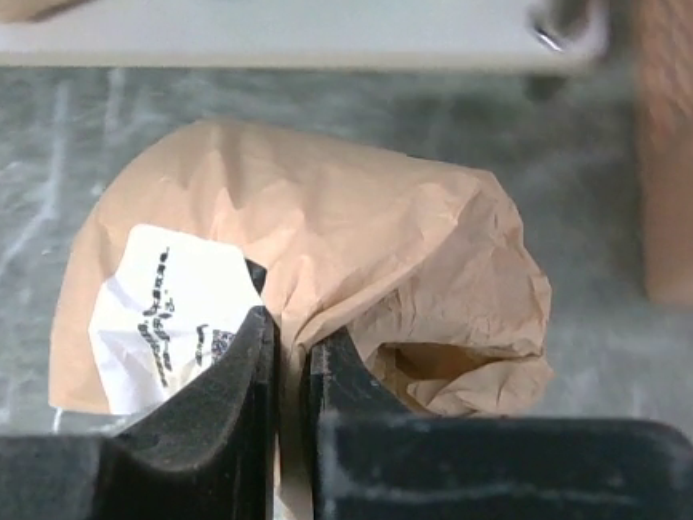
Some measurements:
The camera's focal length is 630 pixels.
What's the depth of the surface at (527,316) in this frame? I need it in cm.
Answer:
15.9 cm
Distance of the tan roll near (333,245) from the lens? I need it in cm.
Answer:
13.6 cm
Which sits closer to the camera, the surface at (245,364) or the surface at (24,152), in this frame?
Answer:
The surface at (245,364)
